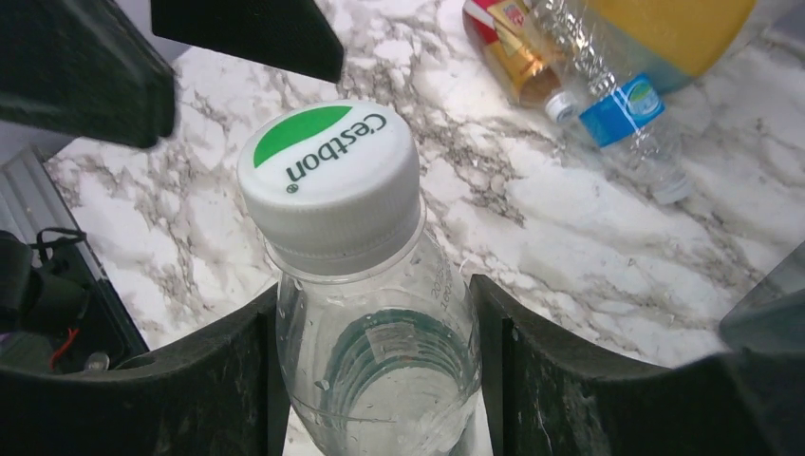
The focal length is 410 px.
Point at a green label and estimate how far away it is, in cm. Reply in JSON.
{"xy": [303, 125], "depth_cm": 7.3}
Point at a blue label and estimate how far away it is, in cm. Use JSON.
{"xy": [632, 106], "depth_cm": 35.6}
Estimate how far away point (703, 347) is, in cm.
35.1
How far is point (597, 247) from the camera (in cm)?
39.9
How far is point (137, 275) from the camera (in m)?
0.48
